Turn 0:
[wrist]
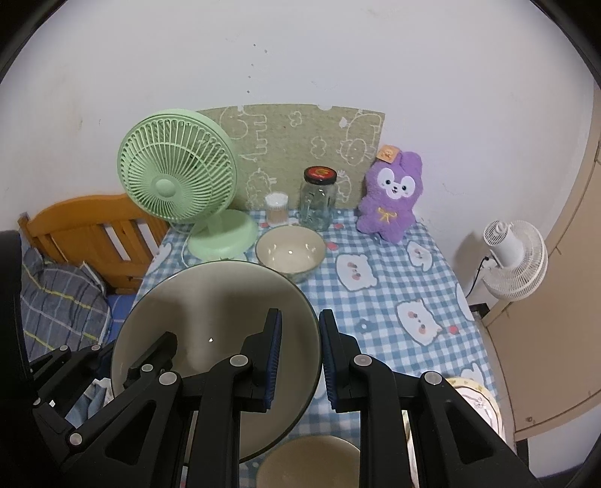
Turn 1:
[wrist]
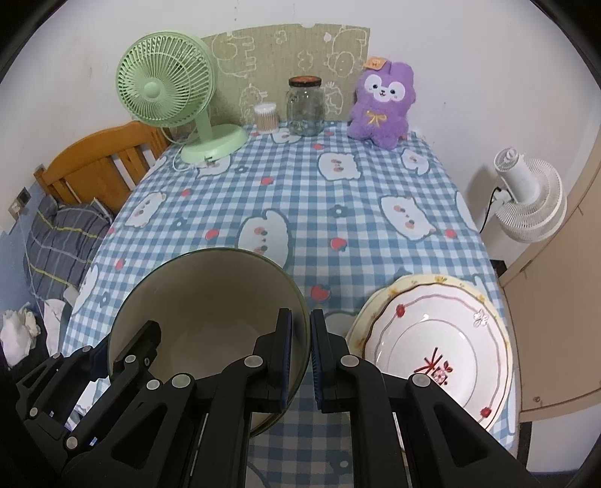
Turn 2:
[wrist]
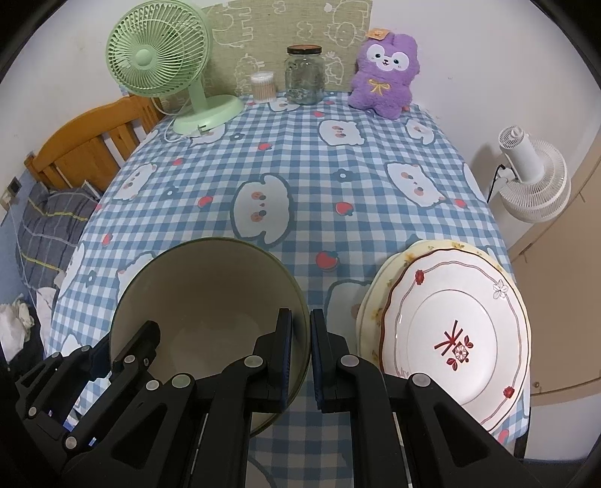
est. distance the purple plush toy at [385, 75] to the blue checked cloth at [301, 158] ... 27.5 cm.
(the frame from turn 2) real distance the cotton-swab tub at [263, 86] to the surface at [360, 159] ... 29.5 cm.
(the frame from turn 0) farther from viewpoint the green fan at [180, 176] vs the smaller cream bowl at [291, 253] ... The smaller cream bowl.
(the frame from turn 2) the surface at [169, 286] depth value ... 14.8 cm.
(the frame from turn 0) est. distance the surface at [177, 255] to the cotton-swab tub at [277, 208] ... 25.6 cm.
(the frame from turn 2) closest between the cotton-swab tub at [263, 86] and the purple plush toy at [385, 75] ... The purple plush toy.
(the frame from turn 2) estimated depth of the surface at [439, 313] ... 18.3 cm.
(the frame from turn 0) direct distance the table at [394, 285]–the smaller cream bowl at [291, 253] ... 22.1 cm.
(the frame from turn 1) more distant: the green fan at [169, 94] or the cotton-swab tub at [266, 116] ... The cotton-swab tub.
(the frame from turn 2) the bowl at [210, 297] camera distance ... 16.0 cm.
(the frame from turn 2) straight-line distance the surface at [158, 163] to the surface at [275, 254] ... 31.4 cm.
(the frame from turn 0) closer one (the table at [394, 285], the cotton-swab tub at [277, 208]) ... The table.
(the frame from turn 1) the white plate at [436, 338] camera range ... 20.6 cm.
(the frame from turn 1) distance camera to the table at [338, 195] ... 36.6 cm.
